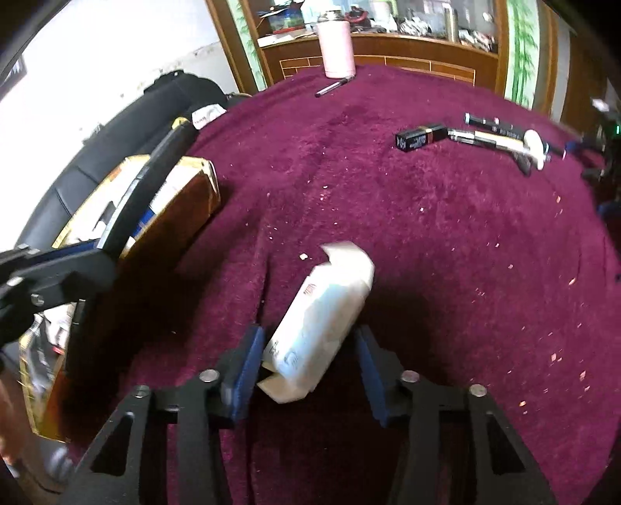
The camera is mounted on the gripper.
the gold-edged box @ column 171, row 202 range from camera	6.3 inches
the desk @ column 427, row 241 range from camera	6.1 inches
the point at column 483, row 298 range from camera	4.9 inches
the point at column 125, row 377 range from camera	5.5 inches
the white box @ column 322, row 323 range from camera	4.0 inches
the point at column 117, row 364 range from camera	5.8 inches
